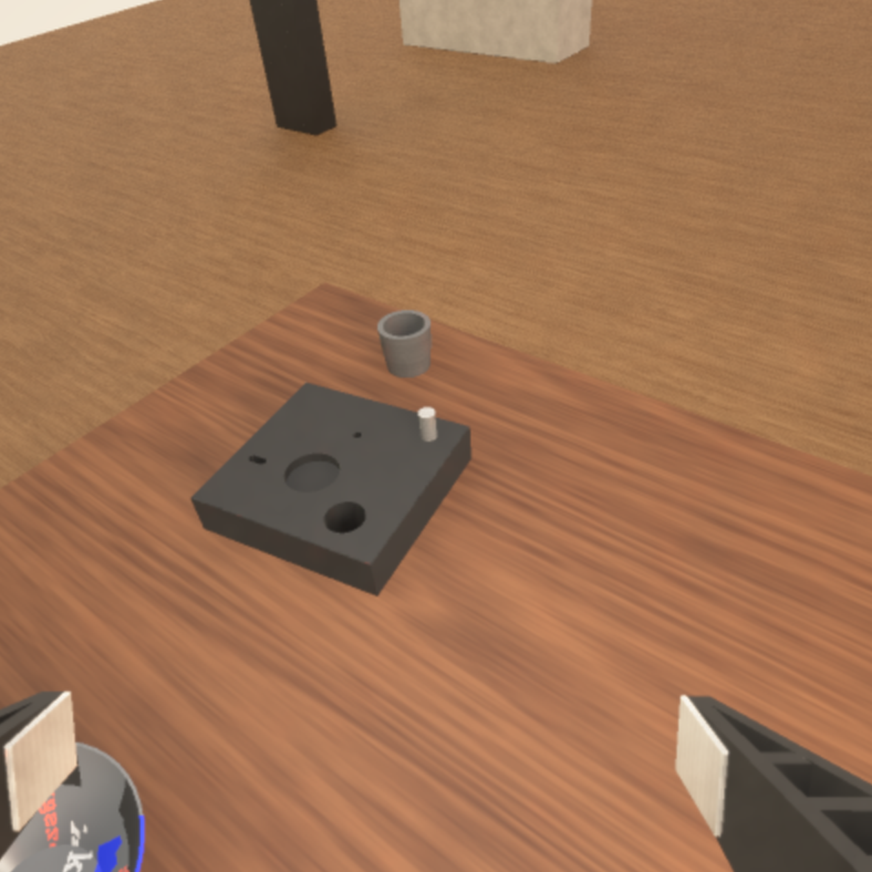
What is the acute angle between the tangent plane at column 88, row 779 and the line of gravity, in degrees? about 37 deg
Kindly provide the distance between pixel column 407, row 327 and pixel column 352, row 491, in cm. about 15 centimeters
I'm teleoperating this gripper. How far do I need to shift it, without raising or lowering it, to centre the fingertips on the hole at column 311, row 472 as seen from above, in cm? about 21 centimeters
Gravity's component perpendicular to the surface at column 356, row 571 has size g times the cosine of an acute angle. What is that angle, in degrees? about 90 deg
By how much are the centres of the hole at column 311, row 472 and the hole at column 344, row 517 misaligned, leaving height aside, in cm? about 4 centimeters
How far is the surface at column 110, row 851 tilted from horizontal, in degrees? about 48 deg
